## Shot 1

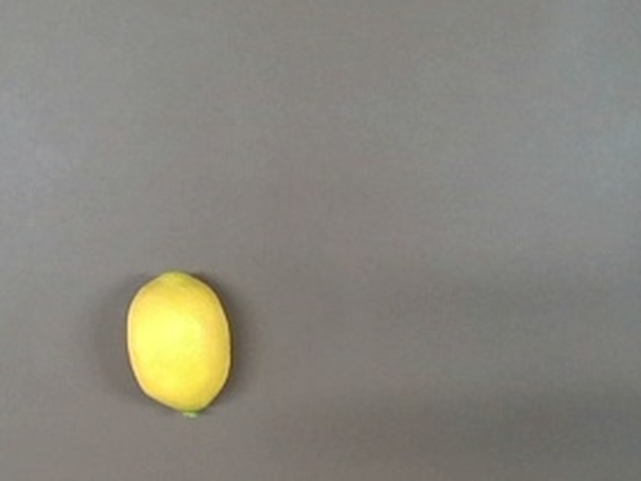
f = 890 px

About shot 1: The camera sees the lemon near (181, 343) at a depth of 52.2 cm.
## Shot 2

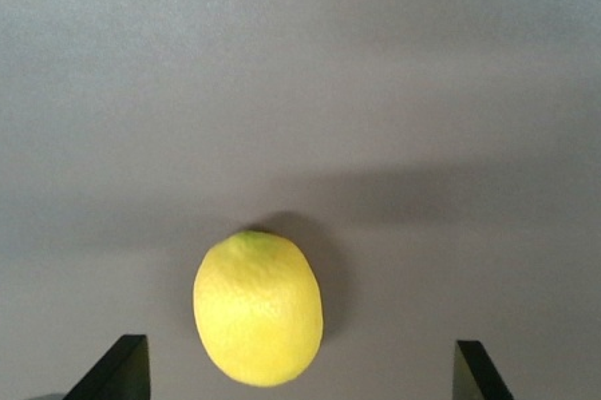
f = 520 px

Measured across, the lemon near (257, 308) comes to 6.4 cm.
